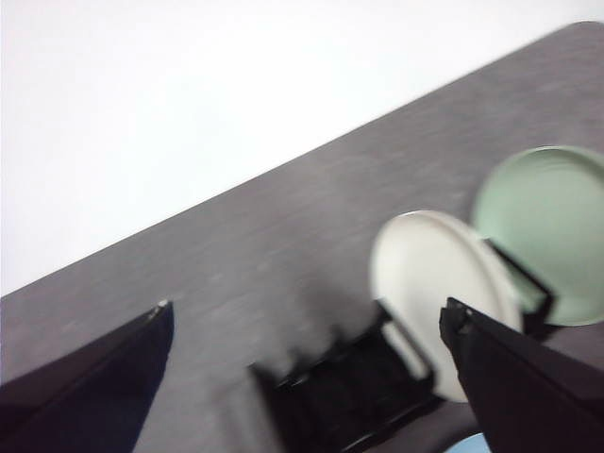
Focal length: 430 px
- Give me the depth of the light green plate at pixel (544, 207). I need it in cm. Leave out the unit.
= 52.2
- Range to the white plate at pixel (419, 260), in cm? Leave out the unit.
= 50.3
